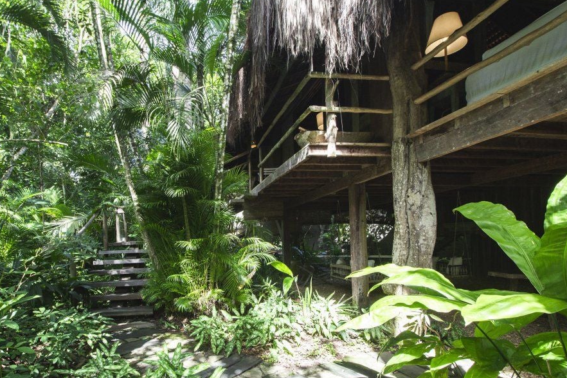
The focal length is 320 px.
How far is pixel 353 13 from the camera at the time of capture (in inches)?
114

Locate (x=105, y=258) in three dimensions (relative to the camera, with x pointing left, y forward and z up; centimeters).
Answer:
(327, 587, -128)

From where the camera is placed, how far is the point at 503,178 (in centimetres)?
439

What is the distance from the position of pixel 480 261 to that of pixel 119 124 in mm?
7045

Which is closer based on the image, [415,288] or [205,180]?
[415,288]

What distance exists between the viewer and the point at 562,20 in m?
1.89

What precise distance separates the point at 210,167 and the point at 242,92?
1520 millimetres

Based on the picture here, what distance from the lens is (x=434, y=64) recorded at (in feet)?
11.6

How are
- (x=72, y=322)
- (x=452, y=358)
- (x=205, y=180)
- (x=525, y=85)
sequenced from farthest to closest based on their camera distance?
(x=205, y=180), (x=72, y=322), (x=525, y=85), (x=452, y=358)

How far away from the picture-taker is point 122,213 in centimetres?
669

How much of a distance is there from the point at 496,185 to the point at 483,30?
2.72 metres

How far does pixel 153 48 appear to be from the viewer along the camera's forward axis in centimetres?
446

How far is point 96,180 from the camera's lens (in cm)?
900

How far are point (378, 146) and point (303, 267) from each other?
16.5ft

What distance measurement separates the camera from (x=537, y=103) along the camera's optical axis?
6.94 ft

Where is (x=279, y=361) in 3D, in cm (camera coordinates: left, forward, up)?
(4, 310, -166)

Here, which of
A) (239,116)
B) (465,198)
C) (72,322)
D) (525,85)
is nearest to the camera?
(525,85)

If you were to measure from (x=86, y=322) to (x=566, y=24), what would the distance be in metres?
4.51

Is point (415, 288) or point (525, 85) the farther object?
point (525, 85)

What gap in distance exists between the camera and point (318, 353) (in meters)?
3.24

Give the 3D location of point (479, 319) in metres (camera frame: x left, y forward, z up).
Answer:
(-0.43, 0.70, -0.28)

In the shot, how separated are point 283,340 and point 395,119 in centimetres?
265

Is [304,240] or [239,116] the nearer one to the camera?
[239,116]
